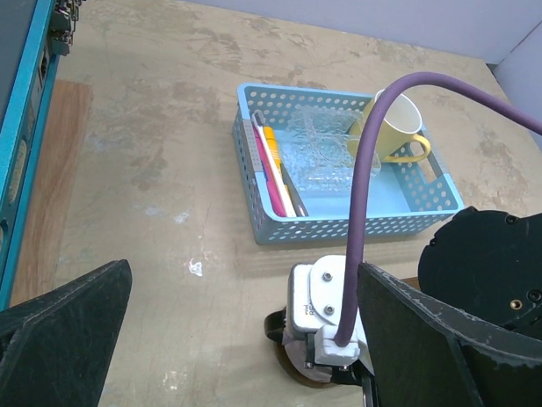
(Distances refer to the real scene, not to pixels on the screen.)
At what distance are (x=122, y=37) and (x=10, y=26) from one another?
508mm

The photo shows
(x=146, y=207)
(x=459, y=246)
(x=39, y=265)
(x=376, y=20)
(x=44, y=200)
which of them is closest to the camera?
(x=459, y=246)

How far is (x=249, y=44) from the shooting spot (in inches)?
27.28

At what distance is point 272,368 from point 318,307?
24.3cm

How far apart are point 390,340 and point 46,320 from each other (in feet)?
0.30

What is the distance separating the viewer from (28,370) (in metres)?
0.08

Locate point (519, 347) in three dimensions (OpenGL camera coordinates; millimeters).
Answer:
(46, -26, -70)

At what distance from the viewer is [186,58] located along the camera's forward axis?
0.62m

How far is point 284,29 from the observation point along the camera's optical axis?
2.469 feet

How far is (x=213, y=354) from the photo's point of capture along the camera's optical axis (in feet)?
1.32

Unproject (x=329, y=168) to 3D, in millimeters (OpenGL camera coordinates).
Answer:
(90, 54, -588)

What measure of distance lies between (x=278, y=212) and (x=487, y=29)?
76.8 cm

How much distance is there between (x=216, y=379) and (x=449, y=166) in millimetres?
554

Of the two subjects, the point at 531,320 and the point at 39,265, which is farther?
the point at 39,265

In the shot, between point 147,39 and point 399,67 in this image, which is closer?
point 147,39

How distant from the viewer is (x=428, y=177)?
25.79 inches

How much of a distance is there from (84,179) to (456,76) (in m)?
0.82

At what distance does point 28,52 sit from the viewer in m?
0.15

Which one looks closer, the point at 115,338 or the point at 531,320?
the point at 115,338

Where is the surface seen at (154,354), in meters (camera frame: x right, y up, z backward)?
(-0.121, -0.156, -0.385)

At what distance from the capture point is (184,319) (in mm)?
412

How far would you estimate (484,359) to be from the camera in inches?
2.59

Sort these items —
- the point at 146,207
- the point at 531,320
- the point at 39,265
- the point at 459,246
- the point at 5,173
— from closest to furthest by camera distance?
the point at 5,173, the point at 531,320, the point at 459,246, the point at 39,265, the point at 146,207
